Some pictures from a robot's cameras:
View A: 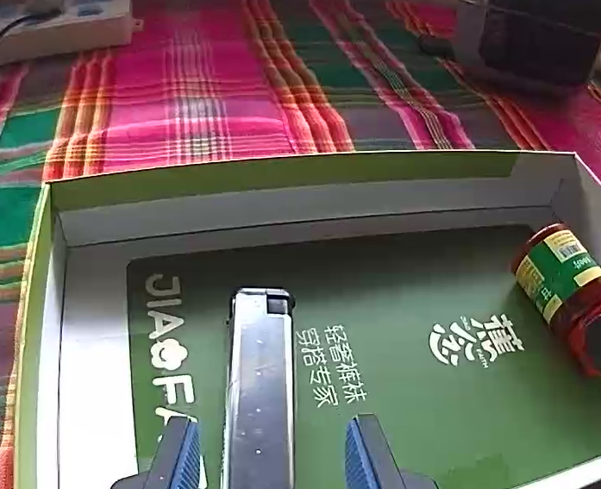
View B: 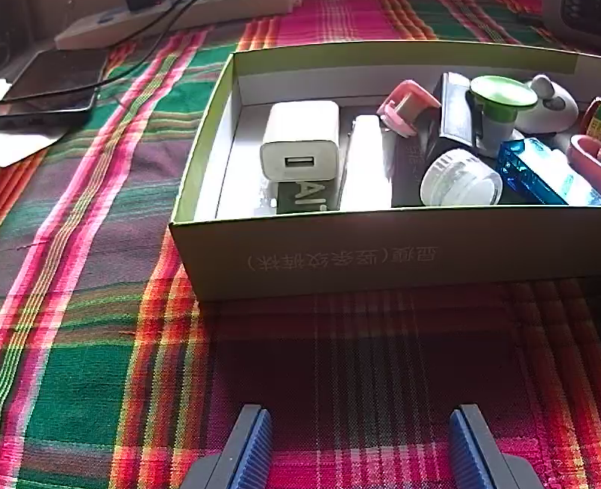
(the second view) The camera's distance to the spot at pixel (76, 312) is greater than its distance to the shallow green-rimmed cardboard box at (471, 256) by 2.3 centimeters.
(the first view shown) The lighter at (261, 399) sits 15.7 centimeters from the camera.
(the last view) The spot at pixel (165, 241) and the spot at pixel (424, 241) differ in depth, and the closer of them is the spot at pixel (424, 241).
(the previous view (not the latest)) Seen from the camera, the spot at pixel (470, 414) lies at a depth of 17.1 centimeters.
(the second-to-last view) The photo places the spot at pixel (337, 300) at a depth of 20.1 centimeters.
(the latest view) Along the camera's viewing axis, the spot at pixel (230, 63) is 23.3 centimeters out.
